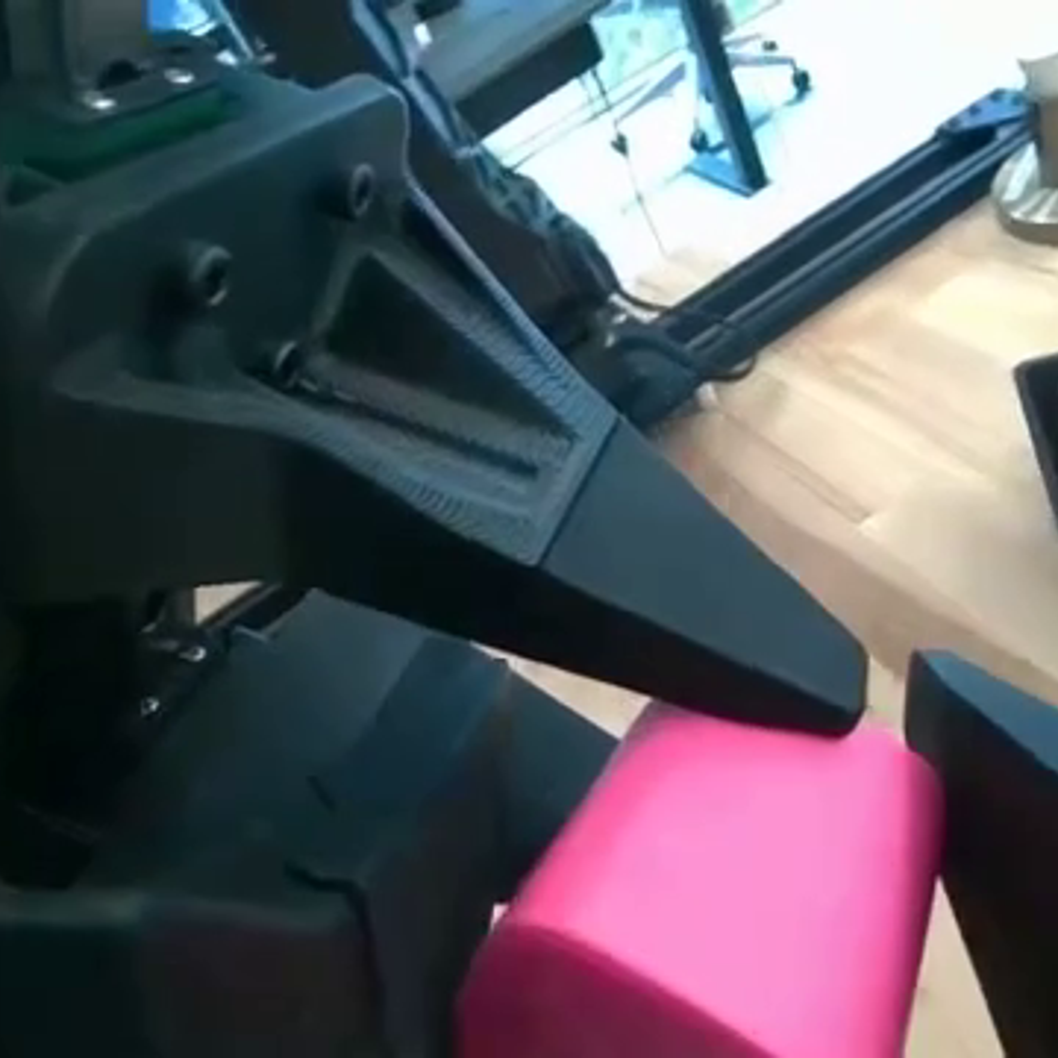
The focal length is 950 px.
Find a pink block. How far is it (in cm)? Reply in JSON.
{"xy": [718, 877], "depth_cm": 7.3}
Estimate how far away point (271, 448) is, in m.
0.077
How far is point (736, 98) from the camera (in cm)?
263.9
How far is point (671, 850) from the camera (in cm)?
7.4
